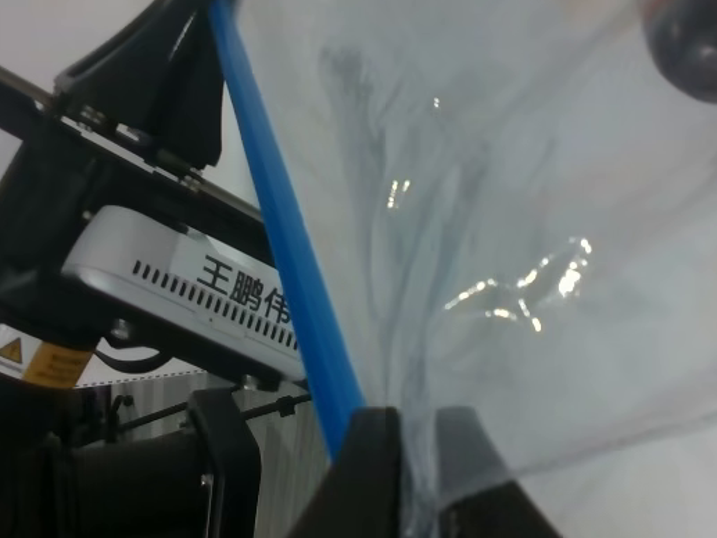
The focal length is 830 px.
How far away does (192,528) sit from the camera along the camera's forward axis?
0.60 metres

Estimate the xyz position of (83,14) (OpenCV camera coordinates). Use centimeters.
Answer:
(-26.5, -24.6, 82.1)

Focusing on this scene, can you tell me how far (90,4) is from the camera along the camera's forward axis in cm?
81.8

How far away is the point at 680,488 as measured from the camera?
269 millimetres

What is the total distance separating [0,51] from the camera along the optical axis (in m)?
0.83

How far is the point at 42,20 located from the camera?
0.81 m

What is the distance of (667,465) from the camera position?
260 mm

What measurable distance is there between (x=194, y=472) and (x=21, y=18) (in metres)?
0.48

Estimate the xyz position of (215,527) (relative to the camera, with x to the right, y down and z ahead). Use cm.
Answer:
(-9.8, 17.8, 58.5)

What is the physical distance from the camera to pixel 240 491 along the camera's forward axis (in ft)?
1.93

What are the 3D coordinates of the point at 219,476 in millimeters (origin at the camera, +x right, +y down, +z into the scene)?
(-95, 142, 580)

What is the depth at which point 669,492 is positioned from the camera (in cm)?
27.4

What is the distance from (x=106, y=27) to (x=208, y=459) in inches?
18.24

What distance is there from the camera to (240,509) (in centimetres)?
59.0
